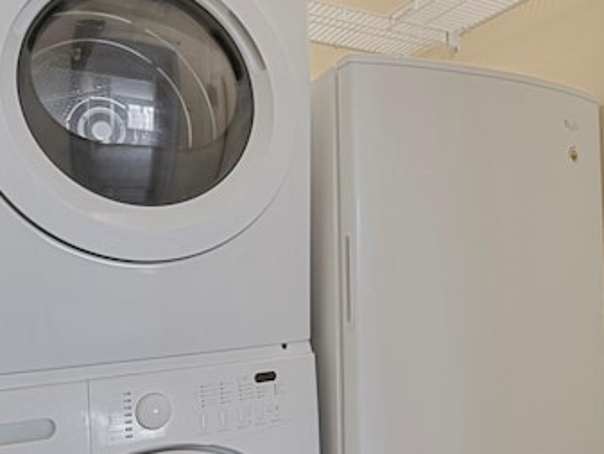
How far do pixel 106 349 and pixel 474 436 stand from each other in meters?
0.71

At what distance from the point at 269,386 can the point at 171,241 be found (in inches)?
12.4

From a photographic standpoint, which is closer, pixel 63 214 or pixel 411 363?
pixel 63 214

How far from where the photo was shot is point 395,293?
0.97m

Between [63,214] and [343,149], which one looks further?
[343,149]

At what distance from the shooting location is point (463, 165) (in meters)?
1.04

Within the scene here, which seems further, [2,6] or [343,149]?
[343,149]

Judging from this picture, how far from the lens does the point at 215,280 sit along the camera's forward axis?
3.03 feet

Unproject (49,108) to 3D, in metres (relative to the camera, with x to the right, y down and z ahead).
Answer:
(-0.41, -0.19, 0.89)

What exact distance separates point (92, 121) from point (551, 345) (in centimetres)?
102

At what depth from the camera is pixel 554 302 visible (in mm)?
1126

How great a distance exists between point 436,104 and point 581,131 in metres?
0.43

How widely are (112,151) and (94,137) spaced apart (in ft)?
0.12

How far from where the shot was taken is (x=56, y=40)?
91 centimetres

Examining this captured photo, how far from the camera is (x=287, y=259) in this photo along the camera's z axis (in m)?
0.99

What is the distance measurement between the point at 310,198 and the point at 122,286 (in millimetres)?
401

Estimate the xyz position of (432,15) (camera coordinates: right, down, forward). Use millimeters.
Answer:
(427, -683, 1686)

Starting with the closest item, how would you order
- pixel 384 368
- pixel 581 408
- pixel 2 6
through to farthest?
pixel 2 6 → pixel 384 368 → pixel 581 408

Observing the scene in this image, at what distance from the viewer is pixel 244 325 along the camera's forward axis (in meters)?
0.95

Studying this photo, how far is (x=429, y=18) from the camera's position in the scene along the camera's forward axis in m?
1.71

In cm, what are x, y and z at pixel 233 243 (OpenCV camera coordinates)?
(-12, 3, 94)

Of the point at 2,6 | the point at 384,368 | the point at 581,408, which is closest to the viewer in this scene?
the point at 2,6

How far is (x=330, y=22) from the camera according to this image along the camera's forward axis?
5.53ft
